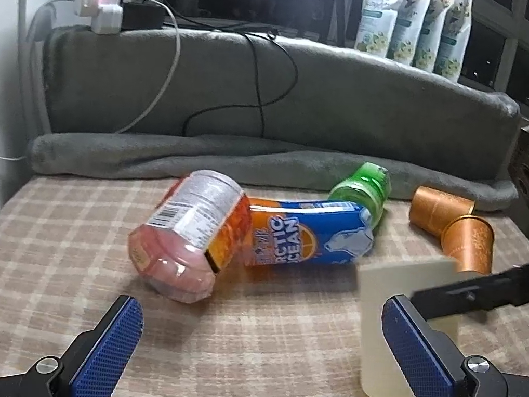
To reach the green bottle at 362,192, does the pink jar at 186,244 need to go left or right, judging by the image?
right
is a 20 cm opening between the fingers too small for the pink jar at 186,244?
no
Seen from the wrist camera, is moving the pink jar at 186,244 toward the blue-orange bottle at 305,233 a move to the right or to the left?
right
